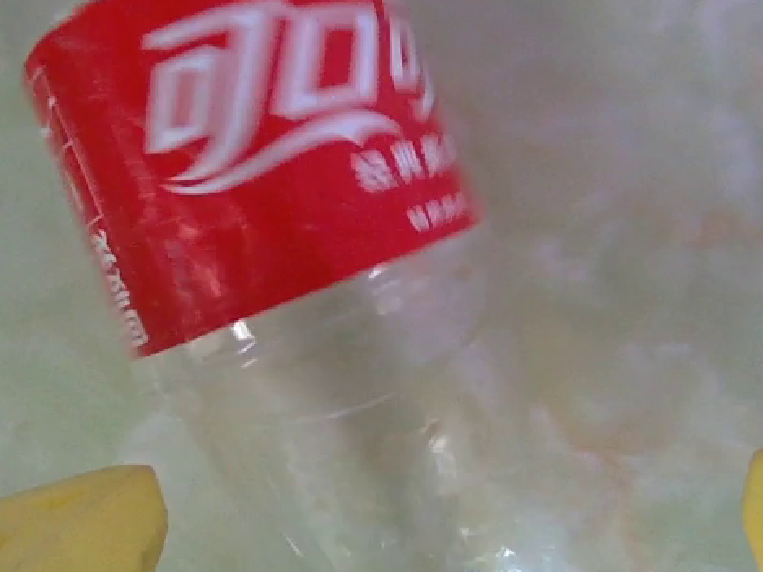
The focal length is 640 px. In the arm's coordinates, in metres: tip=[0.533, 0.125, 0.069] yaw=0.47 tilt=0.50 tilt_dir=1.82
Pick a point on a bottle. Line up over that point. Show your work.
Bottle: at (397, 467)
Where the gripper would land: (423, 413)
Error right in the image ~ -0.006 m
Error up in the image ~ -0.012 m
Image right, in the arm's axes = (cos(yaw), sin(yaw)) = (cos(0.47), sin(0.47)) = (0.892, 0.453)
Image up, in the arm's axes = (-sin(yaw), cos(yaw)) = (-0.453, 0.892)
Move = error right * image right + error up * image up = -0.006 * (0.892, 0.453) + (-0.012) * (-0.453, 0.892) = (0.000, -0.013) m
Target = tip + move = (0.533, 0.125) + (0.000, -0.013) = (0.533, 0.112) m
Length of the move = sqrt(0.000**2 + (-0.013)**2) = 0.013 m
Already lined up (within 0.02 m)? 0.013 < 0.02, so yes
